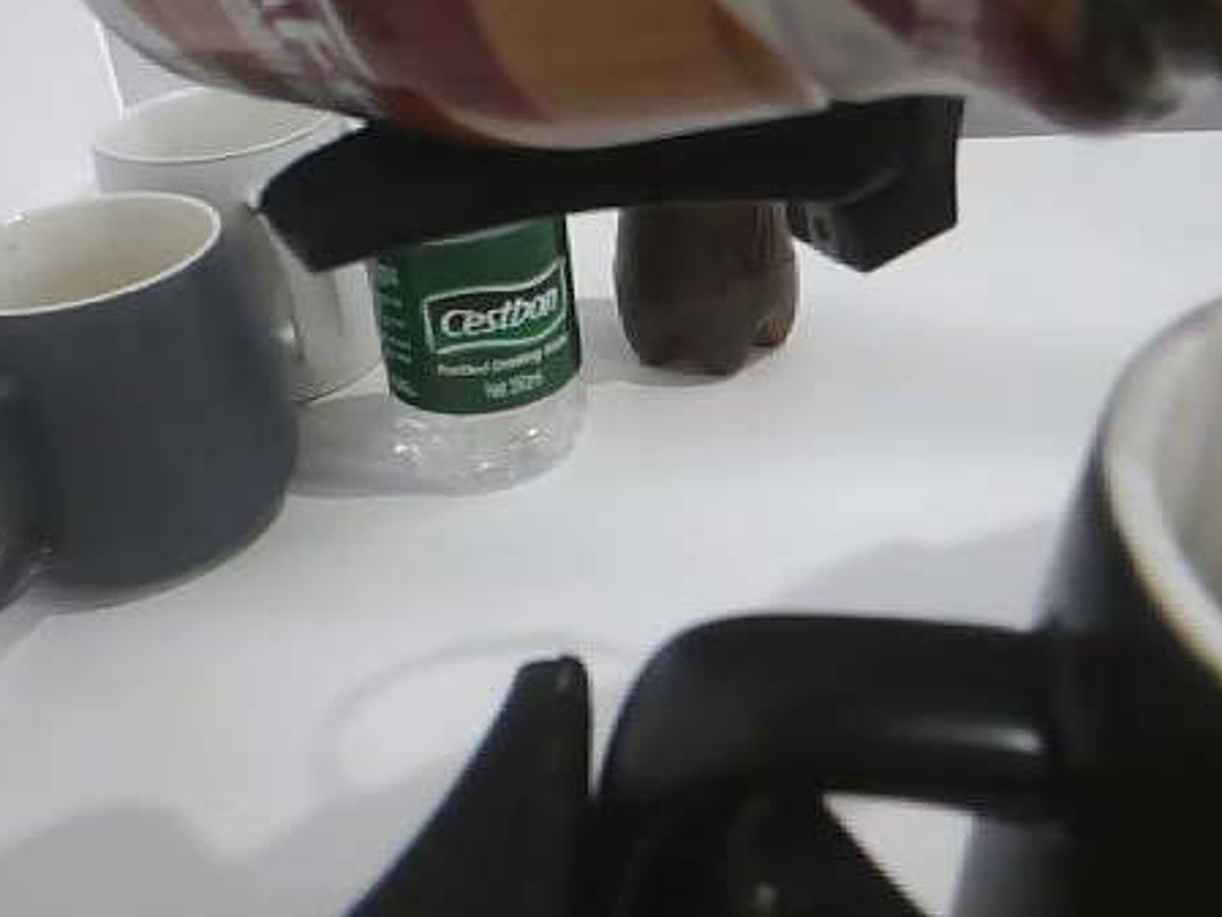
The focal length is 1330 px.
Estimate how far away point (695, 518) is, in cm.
37.0
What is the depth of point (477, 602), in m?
0.345
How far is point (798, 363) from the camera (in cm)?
44.0
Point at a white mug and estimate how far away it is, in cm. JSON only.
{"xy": [205, 145], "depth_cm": 43.9}
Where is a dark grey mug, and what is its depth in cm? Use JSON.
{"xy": [110, 417], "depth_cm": 33.7}
